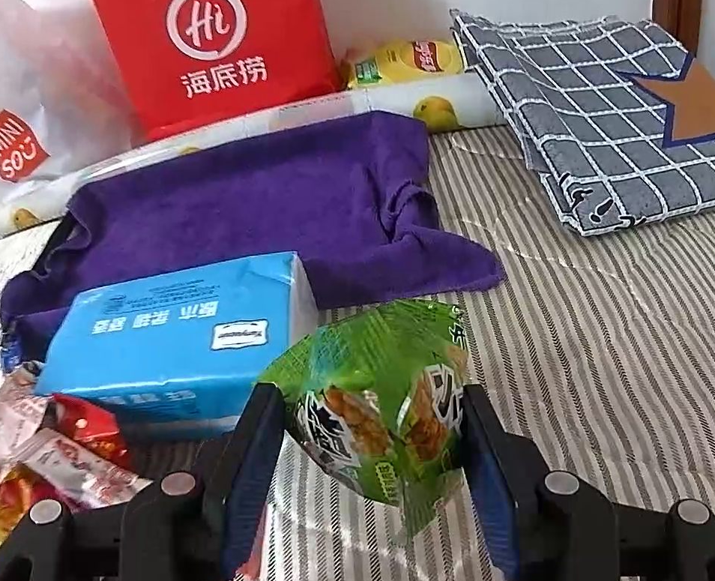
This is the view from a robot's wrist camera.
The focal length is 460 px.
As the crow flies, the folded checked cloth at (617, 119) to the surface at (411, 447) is 37.6 cm.
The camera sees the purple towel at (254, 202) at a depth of 39.6 cm.
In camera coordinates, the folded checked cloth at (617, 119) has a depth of 34.1 cm.
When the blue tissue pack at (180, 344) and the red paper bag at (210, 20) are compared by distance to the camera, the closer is the blue tissue pack.
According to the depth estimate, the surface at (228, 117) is 46.6 cm from the camera.
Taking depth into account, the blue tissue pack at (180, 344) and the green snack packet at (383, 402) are 14.5 cm apart.
